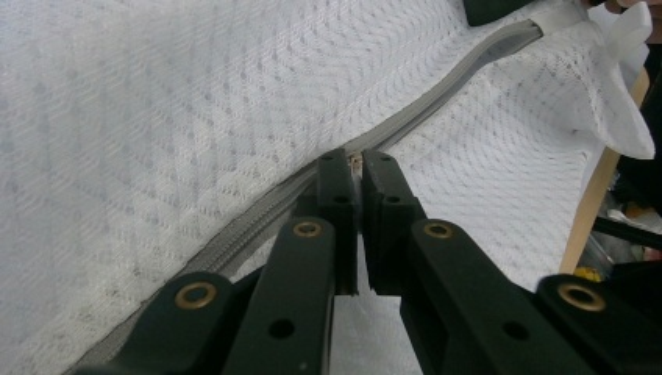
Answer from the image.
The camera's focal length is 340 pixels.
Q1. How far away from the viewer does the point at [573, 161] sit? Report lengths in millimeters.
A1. 180 mm

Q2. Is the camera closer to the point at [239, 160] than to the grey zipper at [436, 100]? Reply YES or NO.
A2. YES

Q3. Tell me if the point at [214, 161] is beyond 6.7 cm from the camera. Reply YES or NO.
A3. YES

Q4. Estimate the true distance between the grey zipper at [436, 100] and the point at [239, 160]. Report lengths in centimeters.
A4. 9.6 cm

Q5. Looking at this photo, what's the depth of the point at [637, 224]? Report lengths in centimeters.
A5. 145.9 cm

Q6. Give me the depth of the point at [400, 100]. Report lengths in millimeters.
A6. 148 mm

